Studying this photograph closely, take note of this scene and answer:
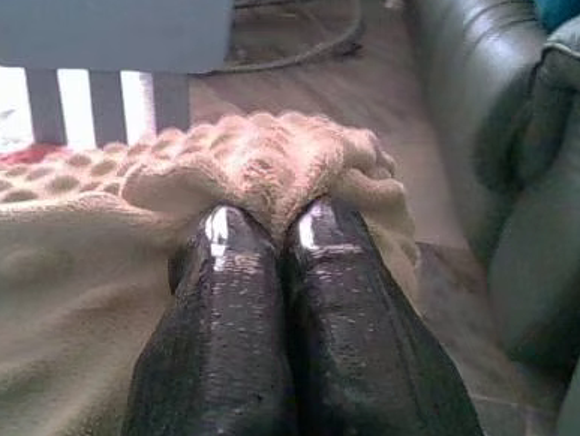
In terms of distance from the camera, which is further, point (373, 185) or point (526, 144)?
point (526, 144)

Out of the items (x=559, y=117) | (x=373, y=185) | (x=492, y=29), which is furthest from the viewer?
(x=492, y=29)

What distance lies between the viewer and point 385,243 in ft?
0.401

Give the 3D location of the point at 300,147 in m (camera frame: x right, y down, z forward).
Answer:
(0.002, -0.013, 0.115)

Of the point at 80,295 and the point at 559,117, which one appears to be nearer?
the point at 80,295

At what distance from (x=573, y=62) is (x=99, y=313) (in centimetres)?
73.6

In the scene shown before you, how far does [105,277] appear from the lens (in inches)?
4.07

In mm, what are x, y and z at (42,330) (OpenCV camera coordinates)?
(-40, 19, 97)

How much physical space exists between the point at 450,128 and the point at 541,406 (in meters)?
0.468

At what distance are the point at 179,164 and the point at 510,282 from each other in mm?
935

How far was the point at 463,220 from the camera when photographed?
1.145m

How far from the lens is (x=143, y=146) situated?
167 mm

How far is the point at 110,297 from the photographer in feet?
0.331

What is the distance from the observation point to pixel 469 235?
1.113m

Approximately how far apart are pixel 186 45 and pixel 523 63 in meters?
0.452

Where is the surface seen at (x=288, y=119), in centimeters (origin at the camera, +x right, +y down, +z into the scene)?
(0.0, -2.3, 14.3)

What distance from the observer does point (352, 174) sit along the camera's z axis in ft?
0.381

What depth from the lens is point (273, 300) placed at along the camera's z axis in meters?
0.069

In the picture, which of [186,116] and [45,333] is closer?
[45,333]

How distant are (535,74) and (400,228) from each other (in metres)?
0.759

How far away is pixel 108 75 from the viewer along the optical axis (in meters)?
0.803

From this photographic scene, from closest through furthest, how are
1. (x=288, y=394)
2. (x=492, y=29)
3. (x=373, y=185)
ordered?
1. (x=288, y=394)
2. (x=373, y=185)
3. (x=492, y=29)

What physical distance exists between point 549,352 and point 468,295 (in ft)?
0.762
